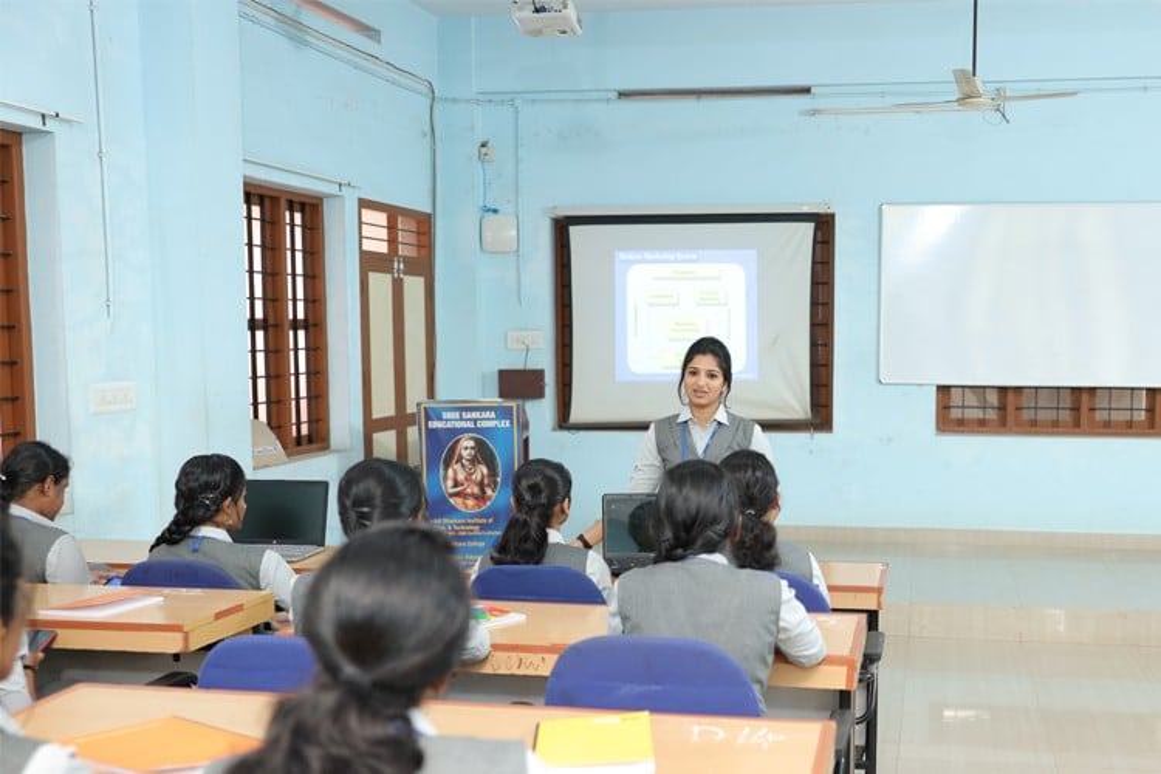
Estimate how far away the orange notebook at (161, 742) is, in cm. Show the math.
Opposite edges: (66, 742), (256, 743)
True span ≈ 31.5 cm
Span in the image = sqrt((256 - 66)^2 + (743 - 742)^2) = 190 px
Focal length ≈ 1130 px
Distance from the camera = focal length * true span / span in the image = 1130 * 31.5 / 190 = 187.3 cm
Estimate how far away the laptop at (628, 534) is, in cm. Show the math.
Opposite edges: (619, 493), (619, 575)
True span ≈ 26.7 cm
Span in the image = 575 - 493 = 82 px
Distance from the camera = focal length * true span / span in the image = 1130 * 26.7 / 82 = 367.9 cm
